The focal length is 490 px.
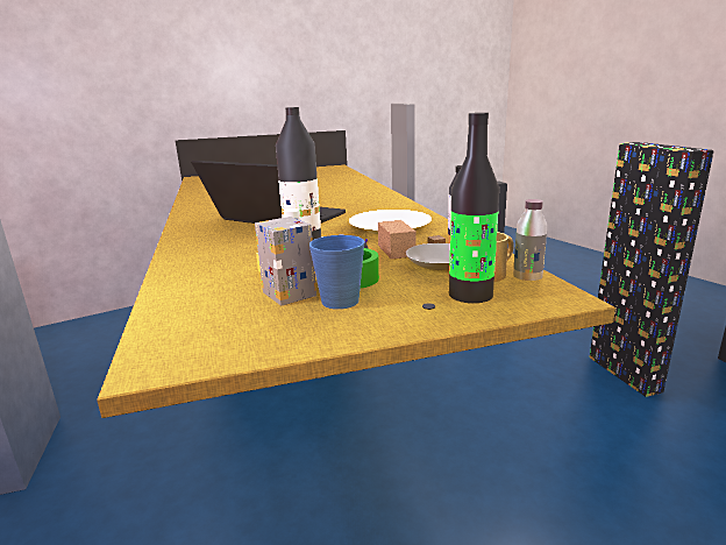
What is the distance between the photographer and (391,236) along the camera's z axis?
1.023 m

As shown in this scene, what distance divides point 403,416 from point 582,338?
1.089 m

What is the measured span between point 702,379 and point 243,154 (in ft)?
7.300

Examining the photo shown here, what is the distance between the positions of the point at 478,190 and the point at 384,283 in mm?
259

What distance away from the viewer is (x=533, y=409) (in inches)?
74.56

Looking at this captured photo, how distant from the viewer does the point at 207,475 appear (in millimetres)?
1630

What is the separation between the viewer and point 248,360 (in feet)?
2.189

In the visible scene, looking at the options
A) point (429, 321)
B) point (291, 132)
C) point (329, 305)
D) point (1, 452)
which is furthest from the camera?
point (1, 452)

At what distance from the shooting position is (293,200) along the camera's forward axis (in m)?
1.094

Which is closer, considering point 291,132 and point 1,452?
point 291,132

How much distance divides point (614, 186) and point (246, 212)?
1468mm

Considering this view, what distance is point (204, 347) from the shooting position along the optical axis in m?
0.706

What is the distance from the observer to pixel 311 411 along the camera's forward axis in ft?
6.348

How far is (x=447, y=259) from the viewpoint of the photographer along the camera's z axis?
101.7 cm

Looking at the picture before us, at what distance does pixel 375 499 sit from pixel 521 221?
1.042 meters

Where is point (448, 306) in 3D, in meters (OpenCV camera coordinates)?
(0.141, 0.057, 0.805)

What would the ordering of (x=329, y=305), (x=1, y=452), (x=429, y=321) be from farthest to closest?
(x=1, y=452)
(x=329, y=305)
(x=429, y=321)

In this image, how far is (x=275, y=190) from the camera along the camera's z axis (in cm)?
123.0

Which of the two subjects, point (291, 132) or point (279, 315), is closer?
point (279, 315)

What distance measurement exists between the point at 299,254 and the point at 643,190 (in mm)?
1543

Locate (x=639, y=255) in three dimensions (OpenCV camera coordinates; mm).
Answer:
(1064, -65, 1873)

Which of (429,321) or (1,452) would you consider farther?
(1,452)

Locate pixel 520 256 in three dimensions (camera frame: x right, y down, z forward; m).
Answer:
(0.289, -0.029, 0.893)
